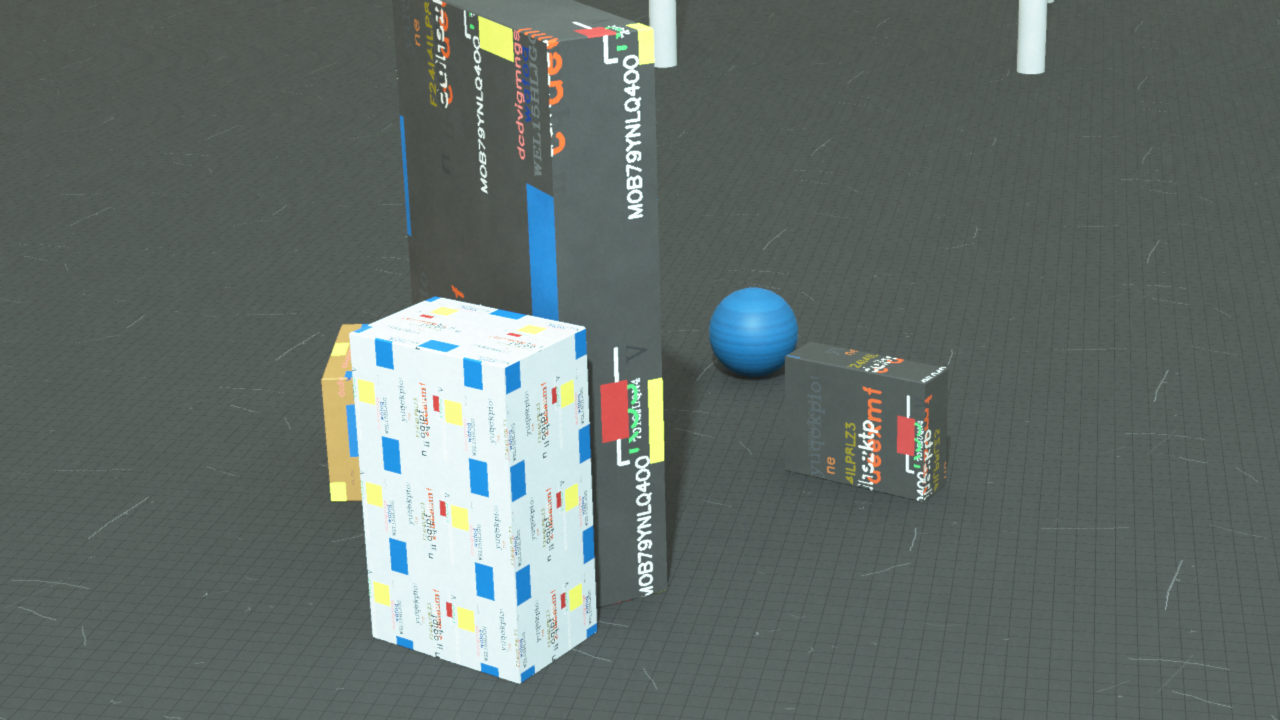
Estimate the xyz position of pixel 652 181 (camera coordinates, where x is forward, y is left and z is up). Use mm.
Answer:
(1006, -6, 84)

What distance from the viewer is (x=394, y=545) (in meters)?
1.013

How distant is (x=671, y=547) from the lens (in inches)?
44.46

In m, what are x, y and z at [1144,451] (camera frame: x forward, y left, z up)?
(1.234, -0.291, -0.053)

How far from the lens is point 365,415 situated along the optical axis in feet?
3.272

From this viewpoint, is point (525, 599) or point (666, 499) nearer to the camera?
point (525, 599)

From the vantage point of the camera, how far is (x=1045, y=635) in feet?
3.362

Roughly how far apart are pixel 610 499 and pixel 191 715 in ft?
0.734

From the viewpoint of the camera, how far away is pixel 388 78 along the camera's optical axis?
222.5cm

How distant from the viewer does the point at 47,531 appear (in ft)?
3.839

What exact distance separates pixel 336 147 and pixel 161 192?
0.629 ft

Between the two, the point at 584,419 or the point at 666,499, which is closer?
the point at 584,419

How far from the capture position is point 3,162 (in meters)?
1.937

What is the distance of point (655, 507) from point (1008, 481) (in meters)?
0.241

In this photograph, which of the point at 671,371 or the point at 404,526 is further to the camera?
the point at 671,371

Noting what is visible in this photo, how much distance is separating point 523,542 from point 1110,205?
877 mm

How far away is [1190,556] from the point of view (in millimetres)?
1102

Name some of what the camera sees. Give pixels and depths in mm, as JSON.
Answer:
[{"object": "box", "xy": [866, 420], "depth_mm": 1179}]
